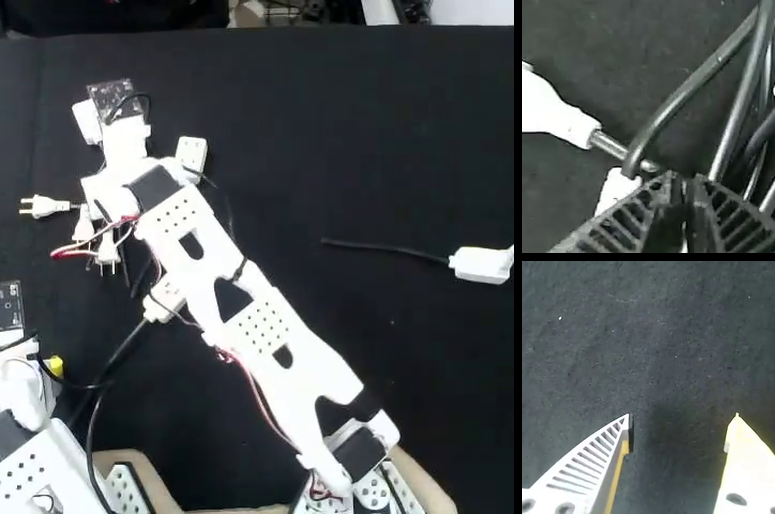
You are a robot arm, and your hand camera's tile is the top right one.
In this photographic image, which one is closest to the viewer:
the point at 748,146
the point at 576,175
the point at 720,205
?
the point at 720,205

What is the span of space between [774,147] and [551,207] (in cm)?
7.6

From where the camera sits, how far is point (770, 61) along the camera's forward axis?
15.1 centimetres

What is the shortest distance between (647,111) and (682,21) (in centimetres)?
3.1

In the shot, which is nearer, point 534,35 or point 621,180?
point 621,180

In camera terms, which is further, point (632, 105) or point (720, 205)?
point (632, 105)

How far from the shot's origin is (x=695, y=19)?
6.39 inches

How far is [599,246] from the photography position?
0.339 ft

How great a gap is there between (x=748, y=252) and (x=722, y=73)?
0.071 metres

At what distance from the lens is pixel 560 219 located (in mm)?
174

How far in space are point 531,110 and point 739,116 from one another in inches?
2.76

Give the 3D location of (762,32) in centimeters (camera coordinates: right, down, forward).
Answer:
(3.2, -2.7, 14.0)

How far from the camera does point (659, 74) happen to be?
166mm

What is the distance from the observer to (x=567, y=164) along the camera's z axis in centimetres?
17.5

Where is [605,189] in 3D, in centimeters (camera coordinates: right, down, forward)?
(-1.3, 1.9, 15.7)

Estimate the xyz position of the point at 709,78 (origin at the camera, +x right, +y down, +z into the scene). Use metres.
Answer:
(0.018, -0.014, 0.151)

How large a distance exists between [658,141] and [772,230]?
2.64 inches

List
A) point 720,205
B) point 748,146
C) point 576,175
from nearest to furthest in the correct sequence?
point 720,205 < point 748,146 < point 576,175

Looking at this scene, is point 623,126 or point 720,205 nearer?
point 720,205

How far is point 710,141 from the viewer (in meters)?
0.159

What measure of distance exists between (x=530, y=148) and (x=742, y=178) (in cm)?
7.4

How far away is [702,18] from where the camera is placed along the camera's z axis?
0.162m

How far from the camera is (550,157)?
177mm
